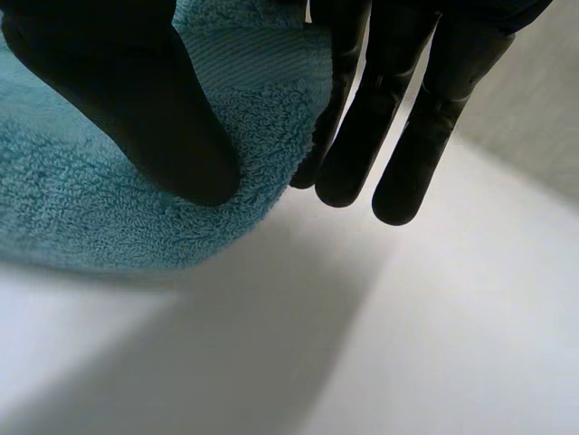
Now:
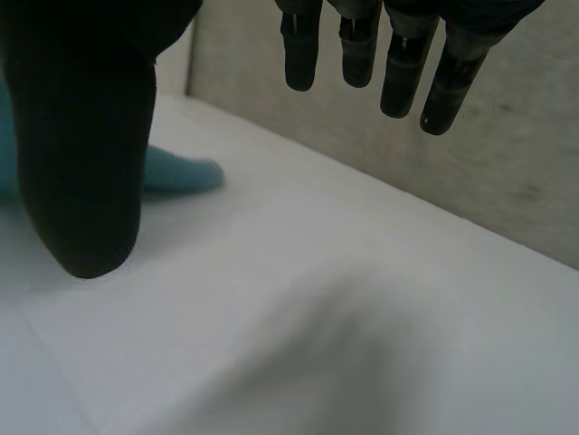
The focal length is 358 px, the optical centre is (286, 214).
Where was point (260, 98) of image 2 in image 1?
out of view
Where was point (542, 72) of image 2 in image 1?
out of view
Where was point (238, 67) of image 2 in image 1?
out of view
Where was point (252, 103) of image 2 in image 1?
out of view
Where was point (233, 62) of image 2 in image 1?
out of view
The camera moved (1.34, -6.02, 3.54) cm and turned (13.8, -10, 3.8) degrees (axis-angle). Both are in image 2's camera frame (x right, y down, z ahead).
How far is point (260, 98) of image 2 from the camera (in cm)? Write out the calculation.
Same point in image 1: out of view, so can't triangulate
Depth ≈ 77.3 cm
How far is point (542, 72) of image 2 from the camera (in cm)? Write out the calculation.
Same point in image 1: out of view, so can't triangulate
Depth ≈ 46.1 cm
